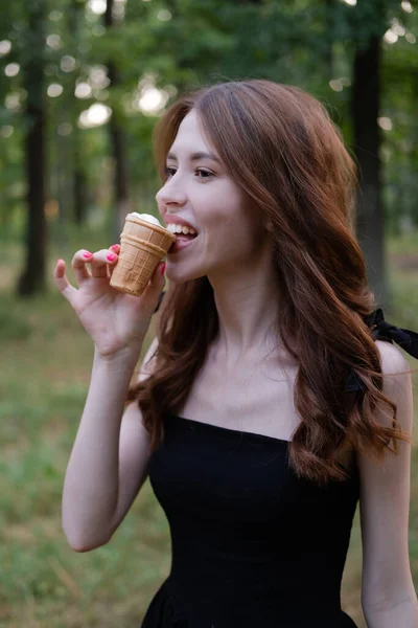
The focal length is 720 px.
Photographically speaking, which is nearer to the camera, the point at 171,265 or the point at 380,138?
the point at 171,265

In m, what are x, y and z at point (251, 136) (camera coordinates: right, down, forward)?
(0.11, -0.48, 1.96)

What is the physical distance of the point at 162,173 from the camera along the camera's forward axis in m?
2.42

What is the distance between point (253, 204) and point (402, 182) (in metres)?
23.9

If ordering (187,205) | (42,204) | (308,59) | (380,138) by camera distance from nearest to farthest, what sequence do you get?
(187,205)
(308,59)
(380,138)
(42,204)

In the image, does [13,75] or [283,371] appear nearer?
[283,371]

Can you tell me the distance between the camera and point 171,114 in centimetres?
228

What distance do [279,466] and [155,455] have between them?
0.42m

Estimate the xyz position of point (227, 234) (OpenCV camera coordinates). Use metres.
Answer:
(0.05, -0.22, 2.00)

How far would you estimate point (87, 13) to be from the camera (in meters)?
19.8

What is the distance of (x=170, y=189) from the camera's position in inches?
78.4

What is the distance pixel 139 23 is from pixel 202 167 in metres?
11.3

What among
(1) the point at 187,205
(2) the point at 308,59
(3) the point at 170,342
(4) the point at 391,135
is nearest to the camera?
(1) the point at 187,205

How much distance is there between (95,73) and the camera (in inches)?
561

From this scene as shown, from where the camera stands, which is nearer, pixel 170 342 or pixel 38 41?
pixel 170 342

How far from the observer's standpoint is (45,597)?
4.14 meters

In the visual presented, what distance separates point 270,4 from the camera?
22.8 ft

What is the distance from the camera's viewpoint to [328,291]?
2016 millimetres

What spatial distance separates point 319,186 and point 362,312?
386mm

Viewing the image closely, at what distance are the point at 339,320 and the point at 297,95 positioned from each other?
2.17ft

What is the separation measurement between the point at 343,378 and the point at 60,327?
36.0 feet

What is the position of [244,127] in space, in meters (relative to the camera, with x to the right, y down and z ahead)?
(0.10, -0.51, 1.96)

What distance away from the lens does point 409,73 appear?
7879 millimetres
